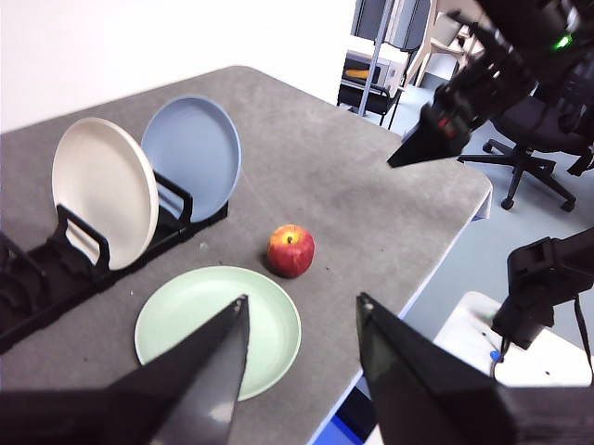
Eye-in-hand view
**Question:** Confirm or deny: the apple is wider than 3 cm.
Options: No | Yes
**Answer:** Yes

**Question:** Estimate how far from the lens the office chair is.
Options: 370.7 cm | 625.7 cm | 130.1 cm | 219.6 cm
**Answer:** 219.6 cm

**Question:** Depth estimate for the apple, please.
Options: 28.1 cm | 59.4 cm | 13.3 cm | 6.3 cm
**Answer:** 59.4 cm

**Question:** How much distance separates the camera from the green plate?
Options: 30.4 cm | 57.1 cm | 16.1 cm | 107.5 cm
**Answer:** 57.1 cm

